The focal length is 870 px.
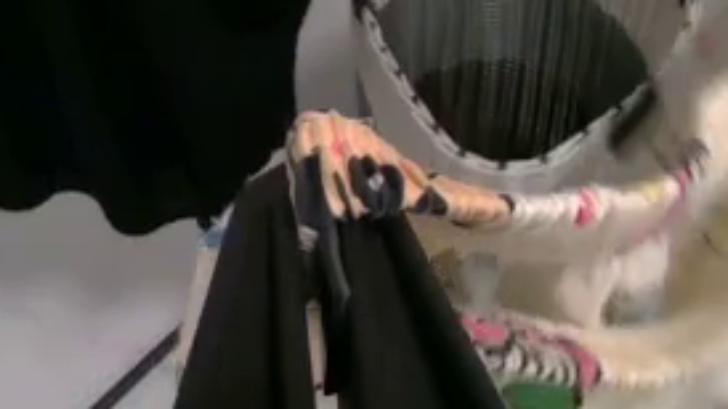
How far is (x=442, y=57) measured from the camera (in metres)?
1.240

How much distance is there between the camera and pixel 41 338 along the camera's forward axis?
1153mm

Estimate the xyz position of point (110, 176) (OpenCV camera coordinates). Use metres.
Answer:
(-0.237, -0.026, 0.787)

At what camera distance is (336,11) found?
5.132ft

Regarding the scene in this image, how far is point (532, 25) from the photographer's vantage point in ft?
3.977

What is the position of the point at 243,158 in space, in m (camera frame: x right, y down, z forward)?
(-0.111, -0.042, 0.779)

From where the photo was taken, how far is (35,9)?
2.064 ft

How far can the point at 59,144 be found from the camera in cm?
77.6

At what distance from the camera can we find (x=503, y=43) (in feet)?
4.114

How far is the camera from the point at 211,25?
64.0 centimetres

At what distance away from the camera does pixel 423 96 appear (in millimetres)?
1262

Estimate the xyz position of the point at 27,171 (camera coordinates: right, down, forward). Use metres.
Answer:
(-0.319, -0.032, 0.788)
